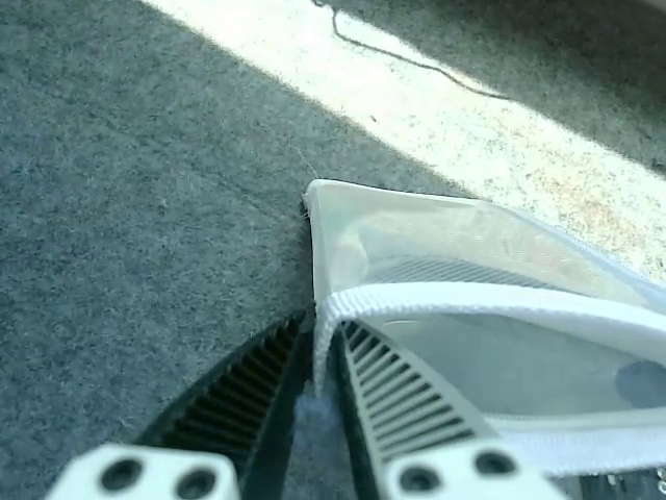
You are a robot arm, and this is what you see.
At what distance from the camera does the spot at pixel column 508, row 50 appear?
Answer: 358 mm
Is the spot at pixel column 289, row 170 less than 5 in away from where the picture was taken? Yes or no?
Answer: no
